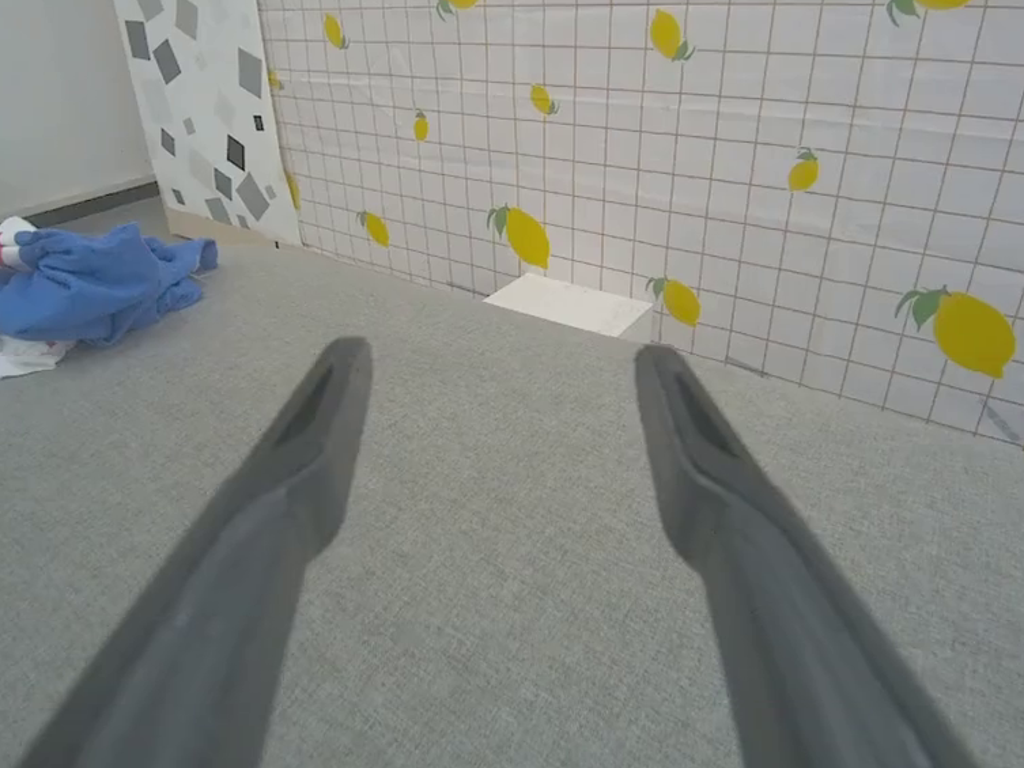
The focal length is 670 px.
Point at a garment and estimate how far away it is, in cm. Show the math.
Position in the image: (101, 284)
Edges: (61, 230), (69, 339)
Size in pixels = √((69 - 61)² + (339 - 230)²) = 109 px
True size ≈ 6.7 cm
Distance from the camera = focal length · true size / size in pixels = 670 · 6.7 / 109 = 41.2 cm
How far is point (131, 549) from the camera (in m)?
0.28
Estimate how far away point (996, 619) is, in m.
0.22
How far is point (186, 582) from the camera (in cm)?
6.7
